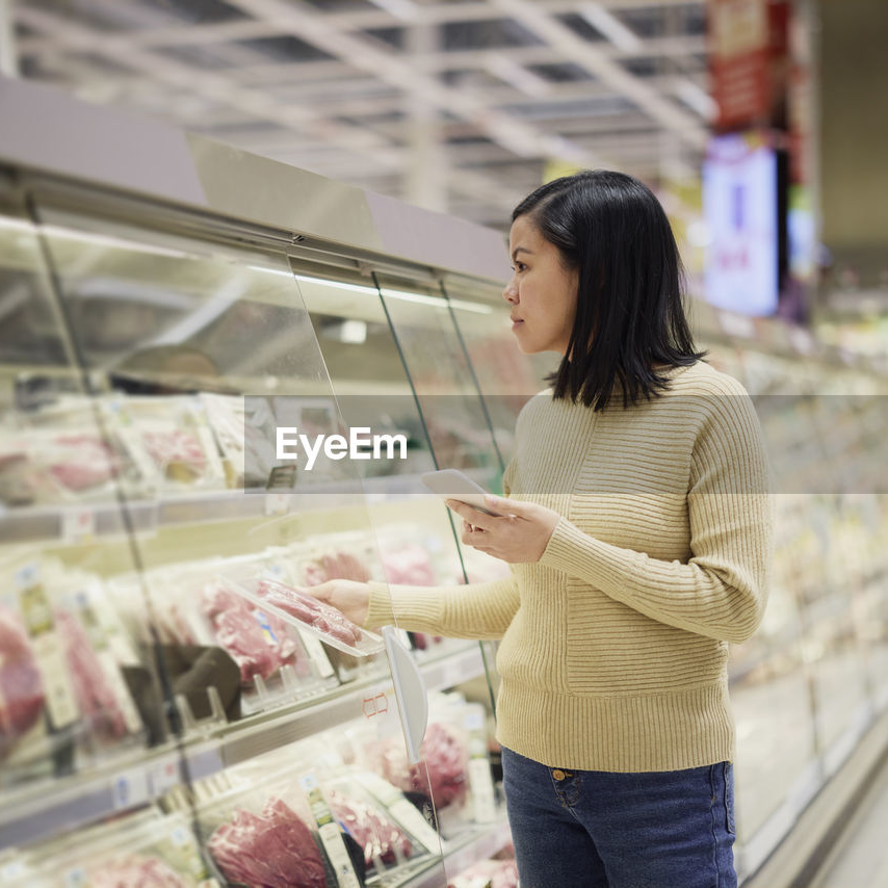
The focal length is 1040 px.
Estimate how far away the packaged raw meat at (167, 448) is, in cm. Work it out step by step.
Opposite edges: (109, 404), (225, 484)
Real span ≈ 26.5 cm
Span in the image = √((225 − 109)² + (484 − 404)²) = 141 px
Depth = focal length × real span ÷ span in the image = 1040 × 26.5 ÷ 141 = 195.5 cm
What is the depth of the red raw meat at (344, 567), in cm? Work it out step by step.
Opposite edges: (320, 567), (367, 569)
Real span ≈ 9.2 cm
Span in the image = √((367 − 320)² + (569 − 567)²) = 47 px
Depth = focal length × real span ÷ span in the image = 1040 × 9.2 ÷ 47 = 203.6 cm
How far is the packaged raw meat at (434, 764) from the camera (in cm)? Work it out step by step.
Opposite edges: (366, 759), (468, 759)
Real span ≈ 24.5 cm
Span in the image = 468 − 366 = 102 px
Depth = focal length × real span ÷ span in the image = 1040 × 24.5 ÷ 102 = 249.8 cm
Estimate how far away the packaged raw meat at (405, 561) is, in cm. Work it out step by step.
Opposite edges: (381, 564), (433, 565)
Real span ≈ 14.2 cm
Span in the image = √((433 − 381)² + (565 − 564)²) = 52 px
Depth = focal length × real span ÷ span in the image = 1040 × 14.2 ÷ 52 = 284.0 cm
